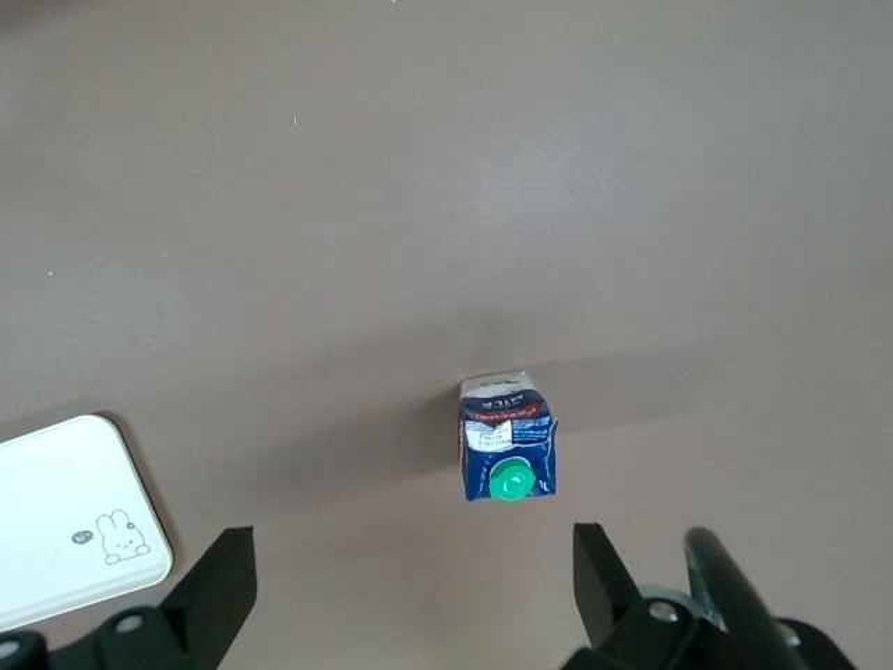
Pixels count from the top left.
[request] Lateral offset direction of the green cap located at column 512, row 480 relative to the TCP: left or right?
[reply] Right, judging by the image.
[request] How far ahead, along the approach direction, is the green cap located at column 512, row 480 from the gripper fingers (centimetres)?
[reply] 23 cm along the approach axis.
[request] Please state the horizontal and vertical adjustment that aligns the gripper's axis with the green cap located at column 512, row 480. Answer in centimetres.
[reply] The gripper should go 6 cm right and 7 cm down.
